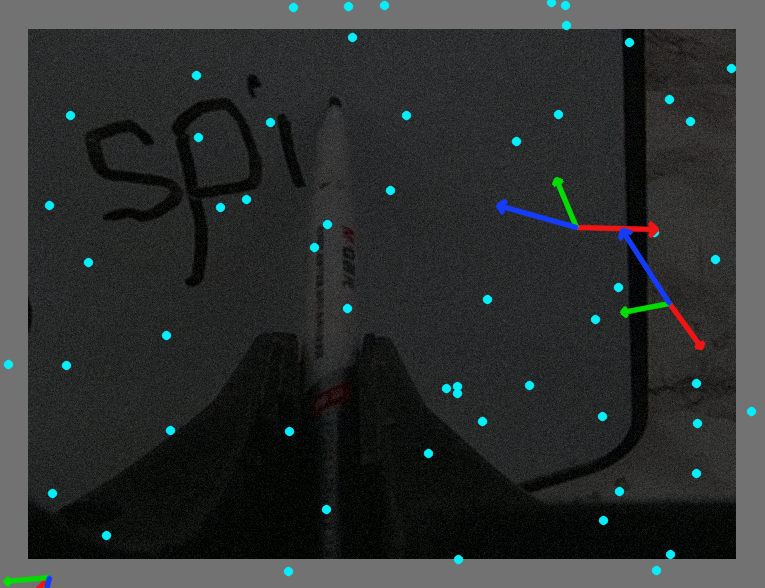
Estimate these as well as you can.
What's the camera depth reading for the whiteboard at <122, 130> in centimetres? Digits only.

19.3

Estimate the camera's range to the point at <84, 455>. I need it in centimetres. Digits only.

24.1

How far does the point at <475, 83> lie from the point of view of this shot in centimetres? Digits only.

20.5

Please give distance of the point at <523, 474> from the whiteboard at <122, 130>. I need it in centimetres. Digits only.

17.8

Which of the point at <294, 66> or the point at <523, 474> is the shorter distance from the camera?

point at <294, 66>

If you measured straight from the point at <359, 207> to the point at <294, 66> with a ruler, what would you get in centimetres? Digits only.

4.2

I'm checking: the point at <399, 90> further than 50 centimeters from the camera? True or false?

false

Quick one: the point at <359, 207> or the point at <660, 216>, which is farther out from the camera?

point at <660, 216>

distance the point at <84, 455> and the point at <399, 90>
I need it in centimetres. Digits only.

13.8

